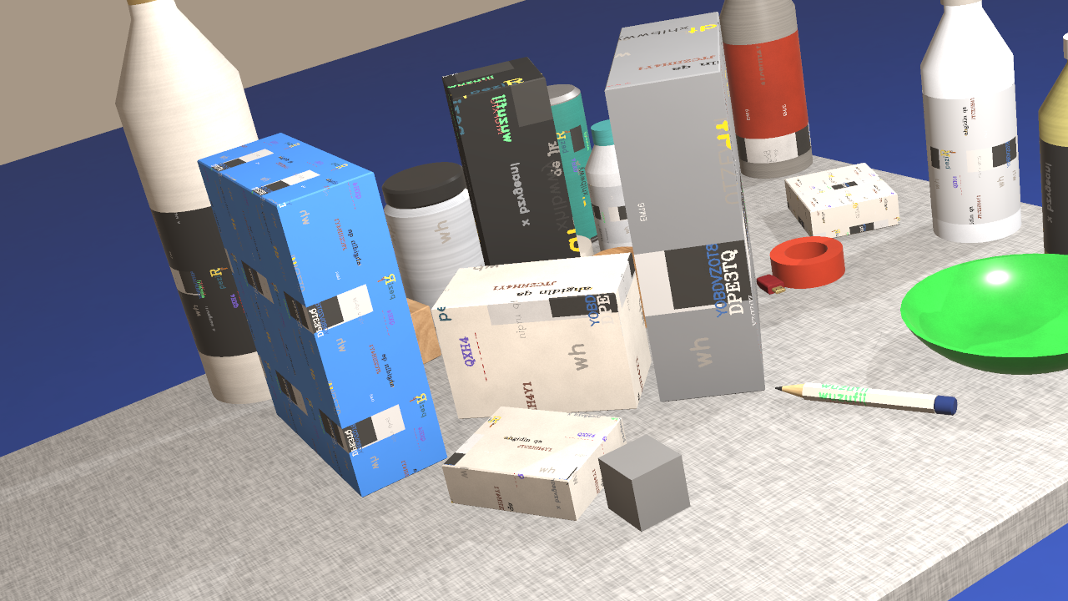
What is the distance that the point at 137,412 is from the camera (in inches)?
38.80

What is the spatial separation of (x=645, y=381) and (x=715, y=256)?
0.118 meters

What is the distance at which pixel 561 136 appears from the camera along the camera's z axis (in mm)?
1076

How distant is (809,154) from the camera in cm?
118.8

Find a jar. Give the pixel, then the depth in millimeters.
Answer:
(430,228), 971 millimeters

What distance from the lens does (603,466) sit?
0.722 meters

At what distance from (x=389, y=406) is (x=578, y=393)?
0.127 metres

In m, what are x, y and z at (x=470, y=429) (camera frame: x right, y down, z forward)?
(-0.042, 0.086, 0.856)

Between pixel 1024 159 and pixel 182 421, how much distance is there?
245.9 cm

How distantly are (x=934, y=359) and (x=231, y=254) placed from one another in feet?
1.532

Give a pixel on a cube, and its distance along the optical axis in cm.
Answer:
(644,482), 70.1 cm

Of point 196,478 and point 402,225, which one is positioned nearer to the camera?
point 196,478

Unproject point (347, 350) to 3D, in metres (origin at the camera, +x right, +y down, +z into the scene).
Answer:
(-0.112, 0.030, 0.771)

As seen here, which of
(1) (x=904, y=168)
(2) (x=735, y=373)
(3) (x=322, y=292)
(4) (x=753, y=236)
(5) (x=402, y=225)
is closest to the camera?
(3) (x=322, y=292)

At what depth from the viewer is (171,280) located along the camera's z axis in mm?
3348

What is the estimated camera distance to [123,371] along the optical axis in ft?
9.341

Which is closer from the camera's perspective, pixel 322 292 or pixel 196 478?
pixel 322 292

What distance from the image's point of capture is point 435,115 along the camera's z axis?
436.0cm

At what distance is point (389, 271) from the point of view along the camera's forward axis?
771 millimetres
